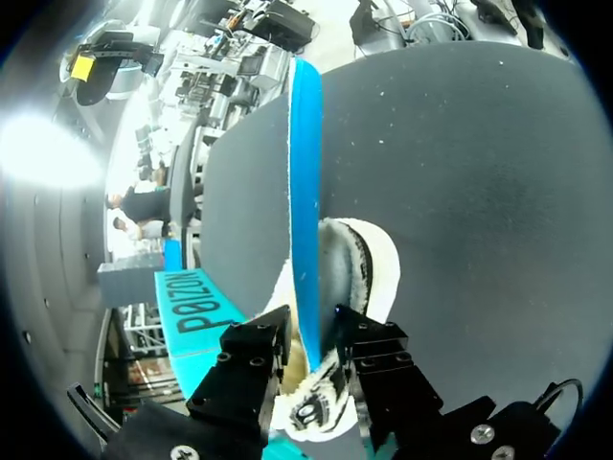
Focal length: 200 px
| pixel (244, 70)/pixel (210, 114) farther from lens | pixel (210, 114) |
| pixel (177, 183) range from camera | 126 centimeters |
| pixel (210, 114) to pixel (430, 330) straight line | 346 centimeters |
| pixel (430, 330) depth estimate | 12 centimeters |
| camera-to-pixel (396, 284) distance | 14 centimeters |
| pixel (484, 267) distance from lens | 10 centimeters |
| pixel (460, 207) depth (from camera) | 11 centimeters |
